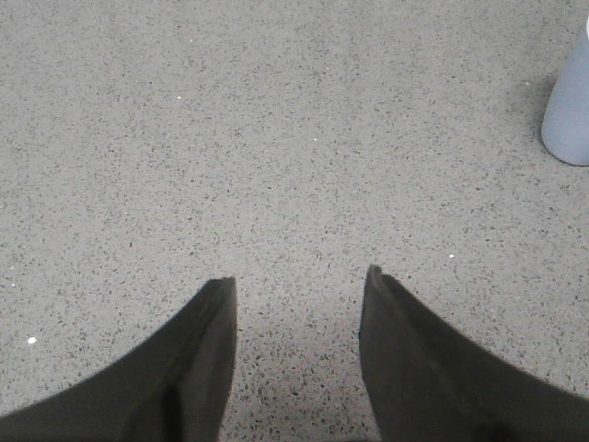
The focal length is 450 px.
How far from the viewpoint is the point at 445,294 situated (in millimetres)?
316

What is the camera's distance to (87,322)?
32.0 centimetres

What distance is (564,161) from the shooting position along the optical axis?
360 millimetres

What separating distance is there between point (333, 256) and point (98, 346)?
0.175 metres

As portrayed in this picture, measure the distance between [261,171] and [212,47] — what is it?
6.24 inches

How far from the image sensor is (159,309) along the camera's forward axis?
1.055 feet

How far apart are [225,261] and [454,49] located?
0.292 metres

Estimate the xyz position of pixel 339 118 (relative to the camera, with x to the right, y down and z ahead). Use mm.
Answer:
(39, -72, 398)

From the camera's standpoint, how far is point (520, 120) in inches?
15.18

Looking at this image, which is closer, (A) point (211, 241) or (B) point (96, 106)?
(A) point (211, 241)

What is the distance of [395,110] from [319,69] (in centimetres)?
8.4

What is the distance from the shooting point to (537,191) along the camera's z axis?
352 mm

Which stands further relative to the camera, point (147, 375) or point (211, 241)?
point (211, 241)

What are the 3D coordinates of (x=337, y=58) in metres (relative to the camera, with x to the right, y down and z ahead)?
(0.040, -0.136, 0.433)

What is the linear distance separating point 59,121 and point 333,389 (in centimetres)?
33.1

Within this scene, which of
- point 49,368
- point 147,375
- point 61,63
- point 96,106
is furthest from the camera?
point 61,63

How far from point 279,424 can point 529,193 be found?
0.249m

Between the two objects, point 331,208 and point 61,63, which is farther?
point 61,63

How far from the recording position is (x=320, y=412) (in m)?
0.284

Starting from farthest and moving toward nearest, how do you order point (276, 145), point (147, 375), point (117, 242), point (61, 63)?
point (61, 63), point (276, 145), point (117, 242), point (147, 375)

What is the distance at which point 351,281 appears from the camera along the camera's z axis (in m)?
0.324

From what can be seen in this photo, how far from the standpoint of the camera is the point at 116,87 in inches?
16.96

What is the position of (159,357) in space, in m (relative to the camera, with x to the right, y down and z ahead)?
(-0.023, 0.027, 0.078)
